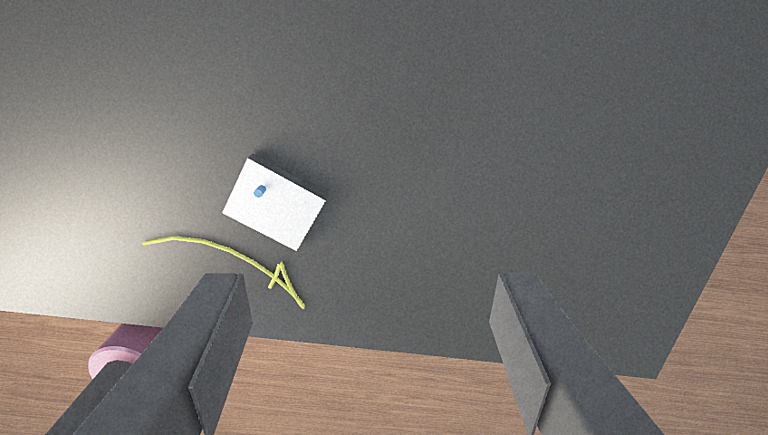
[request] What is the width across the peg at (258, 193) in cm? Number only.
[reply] 0.8
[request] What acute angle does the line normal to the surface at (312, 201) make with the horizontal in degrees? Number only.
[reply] 89
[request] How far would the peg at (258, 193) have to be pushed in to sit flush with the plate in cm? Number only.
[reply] 1.1
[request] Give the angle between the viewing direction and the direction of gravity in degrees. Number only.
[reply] 25
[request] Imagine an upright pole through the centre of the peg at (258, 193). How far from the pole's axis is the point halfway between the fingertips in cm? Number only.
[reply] 14.7
